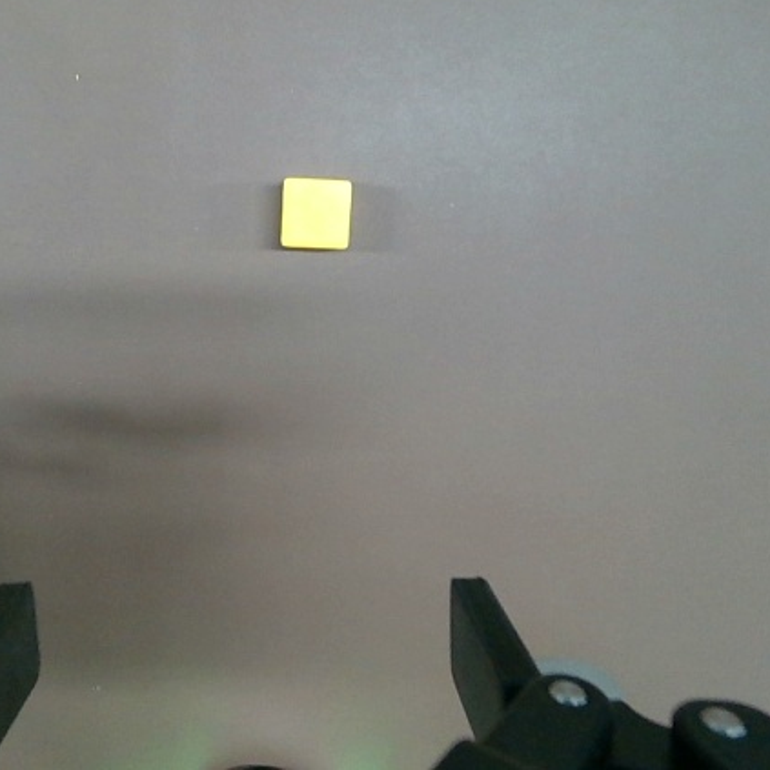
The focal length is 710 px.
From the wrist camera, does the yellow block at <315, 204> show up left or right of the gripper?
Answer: Right
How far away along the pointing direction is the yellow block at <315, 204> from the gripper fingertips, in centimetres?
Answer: Approximately 37.4 centimetres
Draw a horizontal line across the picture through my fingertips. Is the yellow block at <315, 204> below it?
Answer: No
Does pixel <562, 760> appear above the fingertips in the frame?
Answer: No
